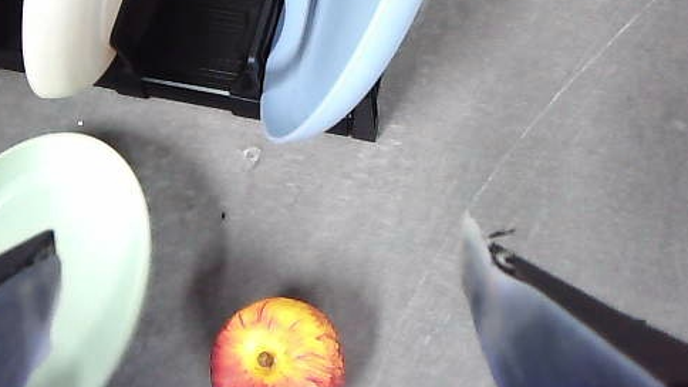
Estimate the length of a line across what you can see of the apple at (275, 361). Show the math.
Physical span ≈ 6.9 cm
Edges: (211, 361), (344, 361)
Span in the image = 344 - 211 = 133 px
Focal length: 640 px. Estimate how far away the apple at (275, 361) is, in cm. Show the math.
Depth = focal length * physical span / span in the image = 640 * 6.9 / 133 = 33.2 cm
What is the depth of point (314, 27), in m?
0.427
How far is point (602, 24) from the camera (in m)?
0.416
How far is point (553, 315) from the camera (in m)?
0.099
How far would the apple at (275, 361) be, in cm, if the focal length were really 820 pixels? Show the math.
Depth = focal length * physical span / span in the image = 820 * 6.9 / 133 = 42.5 cm
